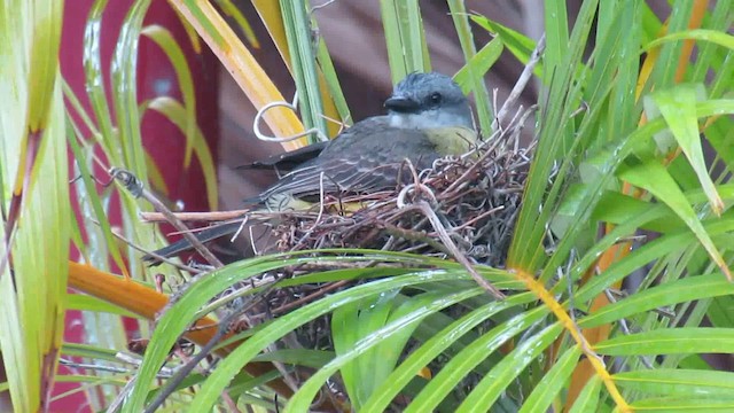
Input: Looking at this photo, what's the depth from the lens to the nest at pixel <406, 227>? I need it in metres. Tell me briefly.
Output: About 0.709 m.
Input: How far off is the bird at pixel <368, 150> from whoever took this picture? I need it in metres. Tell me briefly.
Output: 0.862 m or so.
